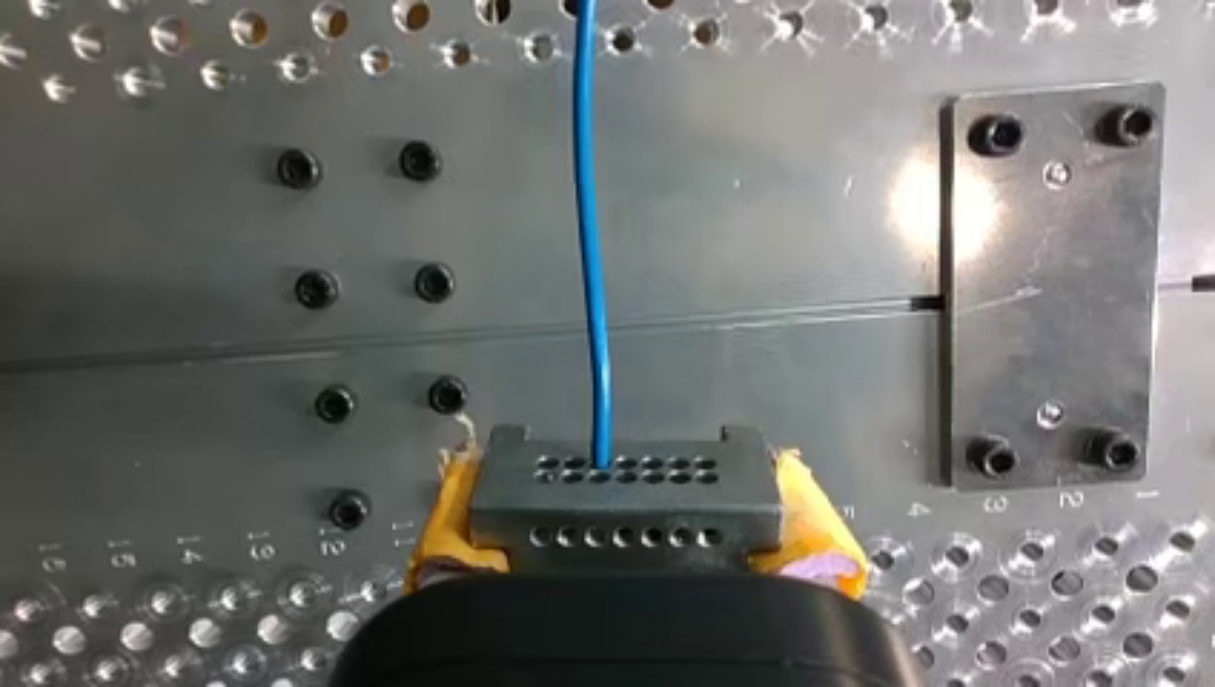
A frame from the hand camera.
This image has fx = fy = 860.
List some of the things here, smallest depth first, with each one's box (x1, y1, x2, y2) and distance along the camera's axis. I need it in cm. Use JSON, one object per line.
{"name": "black screw", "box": [1098, 106, 1155, 149], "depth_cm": 20.5}
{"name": "black screw", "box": [969, 114, 1026, 157], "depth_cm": 20.6}
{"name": "black metal plate", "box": [943, 83, 1163, 489], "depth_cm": 21.0}
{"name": "black screw", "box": [398, 140, 441, 183], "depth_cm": 21.6}
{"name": "black screw", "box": [275, 149, 324, 192], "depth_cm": 21.7}
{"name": "black screw", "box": [966, 435, 1017, 478], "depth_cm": 22.2}
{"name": "black screw", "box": [416, 263, 456, 303], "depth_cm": 22.2}
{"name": "black screw", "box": [1086, 429, 1140, 472], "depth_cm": 22.2}
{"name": "black screw", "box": [295, 269, 341, 309], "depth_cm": 22.3}
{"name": "black screw", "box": [427, 375, 470, 415], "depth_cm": 22.9}
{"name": "black screw", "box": [315, 386, 358, 424], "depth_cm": 23.0}
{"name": "black screw", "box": [330, 489, 373, 532], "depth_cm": 23.6}

